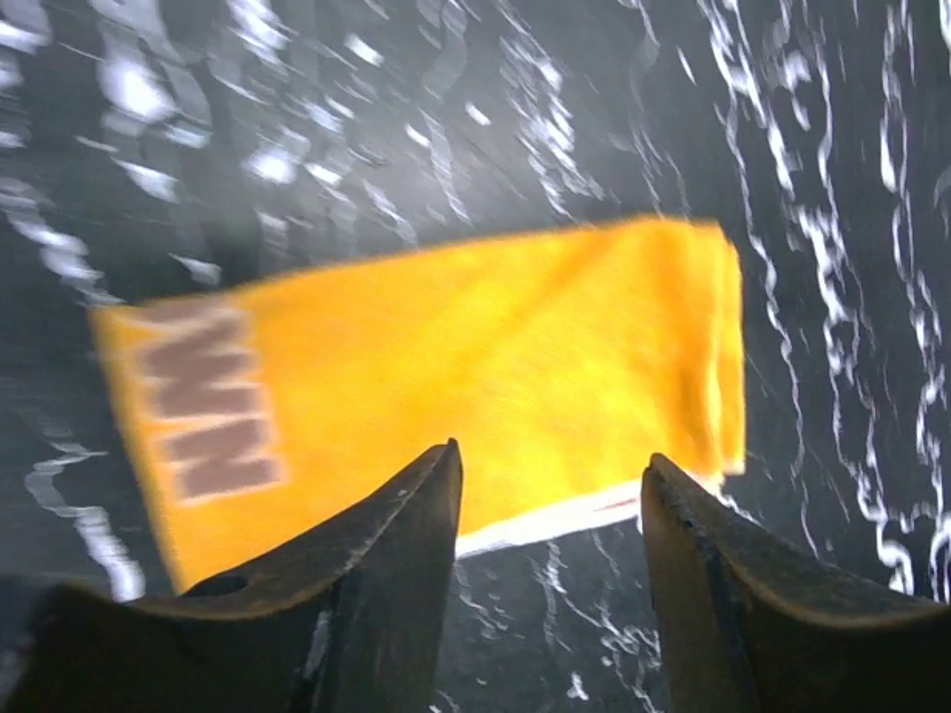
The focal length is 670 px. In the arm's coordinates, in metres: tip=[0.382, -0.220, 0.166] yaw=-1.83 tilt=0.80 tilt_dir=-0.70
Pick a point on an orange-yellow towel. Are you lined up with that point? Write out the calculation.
Orange-yellow towel: pixel (538, 346)
Going straight down, the gripper lands at: (424, 374)
Error right in the image ≈ 0.049 m
Error up in the image ≈ 0.009 m
Image right, in the arm's axes = (cos(yaw), sin(yaw)) = (cos(-1.83), sin(-1.83)) = (-0.256, -0.967)
Image up, in the arm's axes = (-sin(yaw), cos(yaw)) = (0.967, -0.256)
Move = error right × image right + error up × image up = 0.049 × (-0.256, -0.967) + 0.009 × (0.967, -0.256) = (-0.004, -0.050) m
Goal = tip + move = (0.382, -0.220) + (-0.004, -0.050) = (0.378, -0.270) m
Length of the move = √((-0.004)² + (-0.050)²) = 0.050 m
Lined up (within 0.02 m)? 0.050 ≥ 0.02, so no
